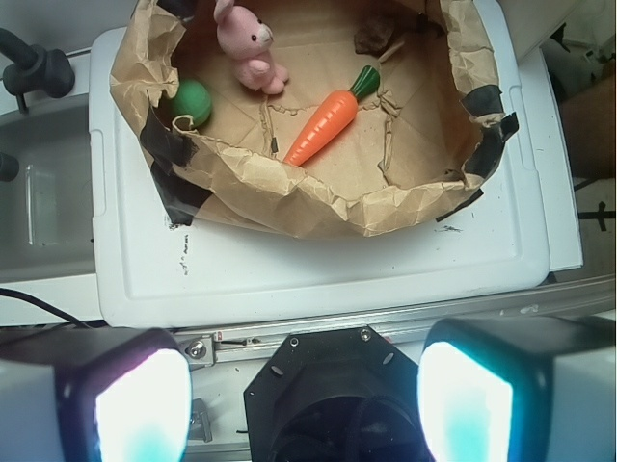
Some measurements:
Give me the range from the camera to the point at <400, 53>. ~28.7 cm
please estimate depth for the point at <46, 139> ~30.7 cm
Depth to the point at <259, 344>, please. ~28.2 cm
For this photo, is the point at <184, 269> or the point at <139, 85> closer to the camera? the point at <139, 85>
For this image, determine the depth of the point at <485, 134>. ~17.7 cm
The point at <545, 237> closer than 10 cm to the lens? no
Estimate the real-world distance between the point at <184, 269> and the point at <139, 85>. ~15.5 cm
